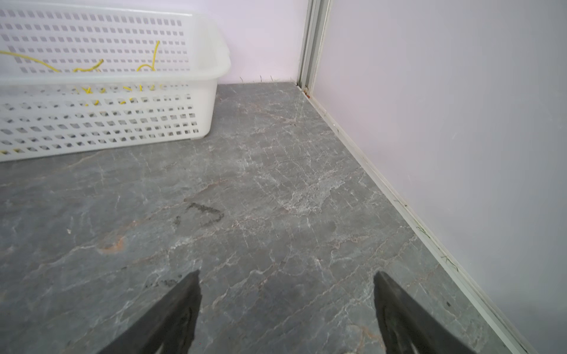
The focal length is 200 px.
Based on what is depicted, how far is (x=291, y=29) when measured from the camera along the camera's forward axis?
1.469 ft

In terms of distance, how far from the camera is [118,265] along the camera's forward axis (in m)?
0.175

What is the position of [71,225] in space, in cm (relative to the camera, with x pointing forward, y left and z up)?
(19.2, 20.7, -5.0)

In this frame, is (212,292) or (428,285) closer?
(212,292)

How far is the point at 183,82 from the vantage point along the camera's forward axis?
0.208m

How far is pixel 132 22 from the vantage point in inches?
13.34

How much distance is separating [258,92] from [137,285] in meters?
0.356

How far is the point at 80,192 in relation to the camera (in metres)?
0.216

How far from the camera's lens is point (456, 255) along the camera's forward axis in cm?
26.5

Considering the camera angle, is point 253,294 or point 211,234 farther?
point 211,234

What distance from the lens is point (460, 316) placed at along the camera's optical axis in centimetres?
18.3

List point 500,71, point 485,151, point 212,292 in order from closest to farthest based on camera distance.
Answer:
point 212,292, point 500,71, point 485,151

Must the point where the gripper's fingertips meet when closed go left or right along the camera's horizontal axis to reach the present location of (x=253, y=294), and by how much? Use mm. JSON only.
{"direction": "left", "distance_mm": 28}

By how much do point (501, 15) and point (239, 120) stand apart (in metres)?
0.329

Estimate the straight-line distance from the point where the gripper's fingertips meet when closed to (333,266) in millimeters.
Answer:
122

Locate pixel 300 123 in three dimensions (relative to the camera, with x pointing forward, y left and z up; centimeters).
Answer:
(36.1, -2.5, 7.9)

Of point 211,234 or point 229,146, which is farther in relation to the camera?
point 229,146

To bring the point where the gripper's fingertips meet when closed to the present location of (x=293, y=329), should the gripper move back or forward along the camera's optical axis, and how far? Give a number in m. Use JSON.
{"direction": "forward", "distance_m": 0.067}

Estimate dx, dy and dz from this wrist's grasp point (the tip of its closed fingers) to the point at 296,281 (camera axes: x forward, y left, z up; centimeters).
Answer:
(9.1, -1.1, -4.6)

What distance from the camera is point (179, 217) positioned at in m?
0.211

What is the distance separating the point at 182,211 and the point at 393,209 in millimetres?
254

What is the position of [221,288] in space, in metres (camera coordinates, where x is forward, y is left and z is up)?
(0.173, 0.057, -0.096)

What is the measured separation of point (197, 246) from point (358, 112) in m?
0.343

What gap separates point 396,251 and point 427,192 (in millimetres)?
120

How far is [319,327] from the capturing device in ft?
0.539

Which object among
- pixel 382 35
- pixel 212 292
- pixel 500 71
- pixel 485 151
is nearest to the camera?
pixel 212 292

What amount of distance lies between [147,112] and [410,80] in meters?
0.343
